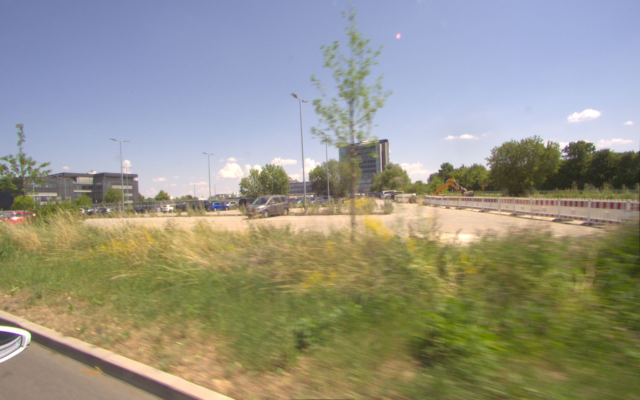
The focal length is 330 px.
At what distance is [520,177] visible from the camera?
42.7 metres

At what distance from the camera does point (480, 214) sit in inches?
906

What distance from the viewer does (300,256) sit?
181 inches

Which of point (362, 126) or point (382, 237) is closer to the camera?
point (382, 237)

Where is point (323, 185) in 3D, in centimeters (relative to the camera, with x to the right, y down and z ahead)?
(57, -406, 6596)

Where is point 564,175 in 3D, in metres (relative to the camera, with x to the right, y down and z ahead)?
(51.43, -6.20, 68.87)

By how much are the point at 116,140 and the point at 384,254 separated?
4960 centimetres

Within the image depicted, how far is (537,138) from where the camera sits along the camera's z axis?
38867 millimetres

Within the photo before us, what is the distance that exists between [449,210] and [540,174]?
713 inches

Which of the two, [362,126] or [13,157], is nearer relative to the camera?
[362,126]

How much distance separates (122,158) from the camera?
147 feet

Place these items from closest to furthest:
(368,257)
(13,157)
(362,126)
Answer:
(368,257)
(362,126)
(13,157)

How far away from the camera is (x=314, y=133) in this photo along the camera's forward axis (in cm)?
588

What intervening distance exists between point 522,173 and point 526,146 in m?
3.16

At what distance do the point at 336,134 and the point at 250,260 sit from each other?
278 centimetres

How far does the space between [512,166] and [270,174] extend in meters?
46.3

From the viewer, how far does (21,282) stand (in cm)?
564

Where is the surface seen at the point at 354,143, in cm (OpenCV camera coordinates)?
(61, -108, 589)

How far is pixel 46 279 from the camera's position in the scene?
5817 mm

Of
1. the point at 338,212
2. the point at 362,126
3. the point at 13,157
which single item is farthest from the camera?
the point at 338,212

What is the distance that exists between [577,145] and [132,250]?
8454 cm

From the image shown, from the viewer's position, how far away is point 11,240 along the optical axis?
9720mm

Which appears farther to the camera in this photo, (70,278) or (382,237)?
(70,278)
